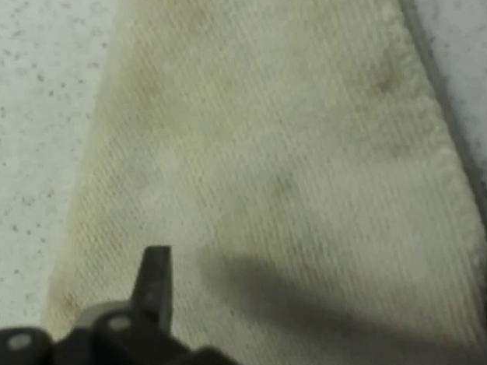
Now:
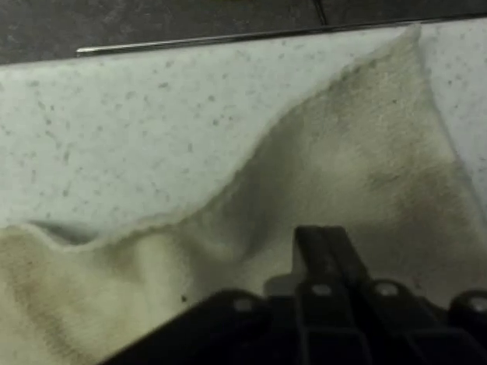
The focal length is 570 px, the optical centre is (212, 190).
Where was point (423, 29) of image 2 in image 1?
out of view
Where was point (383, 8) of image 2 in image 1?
out of view
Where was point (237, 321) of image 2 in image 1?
on the gripper
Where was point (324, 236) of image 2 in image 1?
on the gripper
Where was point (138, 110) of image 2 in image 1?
out of view
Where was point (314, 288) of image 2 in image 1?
on the gripper
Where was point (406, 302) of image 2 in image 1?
on the gripper
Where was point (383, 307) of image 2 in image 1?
on the gripper
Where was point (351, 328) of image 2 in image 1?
on the gripper
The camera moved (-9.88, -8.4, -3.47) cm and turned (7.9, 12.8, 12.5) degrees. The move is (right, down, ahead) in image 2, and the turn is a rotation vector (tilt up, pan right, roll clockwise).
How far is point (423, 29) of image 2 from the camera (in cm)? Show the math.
In image 1: out of view, so can't triangulate
Depth ≈ 18.3 cm
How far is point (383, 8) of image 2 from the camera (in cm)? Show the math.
In image 1: out of view, so can't triangulate
Depth ≈ 101.3 cm
